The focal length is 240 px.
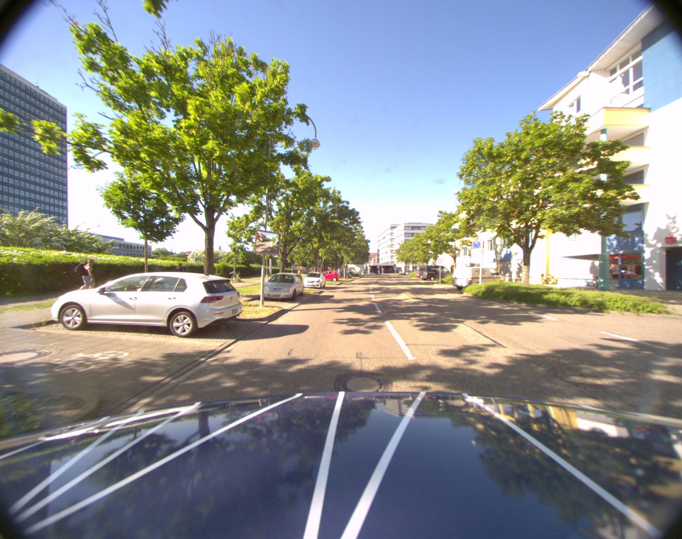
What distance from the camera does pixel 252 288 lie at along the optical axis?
18306mm

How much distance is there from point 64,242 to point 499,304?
39.9 metres

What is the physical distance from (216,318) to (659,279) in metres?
27.2

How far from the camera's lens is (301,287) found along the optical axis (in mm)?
14727

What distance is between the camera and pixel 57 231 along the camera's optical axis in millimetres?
25696

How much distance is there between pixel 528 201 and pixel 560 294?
4.79 meters

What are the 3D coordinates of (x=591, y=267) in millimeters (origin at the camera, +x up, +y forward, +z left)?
(427, 20805, -21669)

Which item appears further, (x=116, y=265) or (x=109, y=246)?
(x=109, y=246)

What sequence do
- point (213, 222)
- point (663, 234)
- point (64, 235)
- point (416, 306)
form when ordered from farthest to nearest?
point (64, 235) > point (663, 234) > point (416, 306) > point (213, 222)

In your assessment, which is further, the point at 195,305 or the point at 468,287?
the point at 468,287

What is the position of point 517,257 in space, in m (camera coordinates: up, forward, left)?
(1.69, 28.20, -20.65)

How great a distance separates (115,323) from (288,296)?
24.1ft

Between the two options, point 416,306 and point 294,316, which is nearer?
point 294,316

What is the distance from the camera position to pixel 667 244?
630 inches

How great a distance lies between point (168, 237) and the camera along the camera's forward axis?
12261mm

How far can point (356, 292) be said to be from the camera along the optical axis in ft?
62.3

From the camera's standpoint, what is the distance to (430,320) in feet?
26.9

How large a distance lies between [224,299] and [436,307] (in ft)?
30.1

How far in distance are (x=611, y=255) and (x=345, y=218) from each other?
22236mm

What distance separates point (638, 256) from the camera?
21.3 m

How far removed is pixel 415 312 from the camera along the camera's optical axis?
9.78 meters

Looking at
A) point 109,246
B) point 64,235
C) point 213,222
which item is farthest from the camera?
point 109,246

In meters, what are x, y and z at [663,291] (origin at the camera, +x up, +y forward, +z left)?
(-1.35, 16.56, -22.19)
